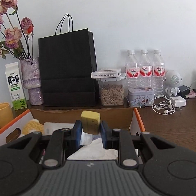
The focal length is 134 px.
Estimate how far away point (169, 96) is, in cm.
54.3
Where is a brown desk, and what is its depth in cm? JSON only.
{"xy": [180, 133], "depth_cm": 30.1}
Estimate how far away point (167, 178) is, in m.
0.04
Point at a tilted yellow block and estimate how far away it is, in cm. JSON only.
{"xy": [91, 122], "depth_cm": 13.5}
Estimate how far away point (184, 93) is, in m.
0.53
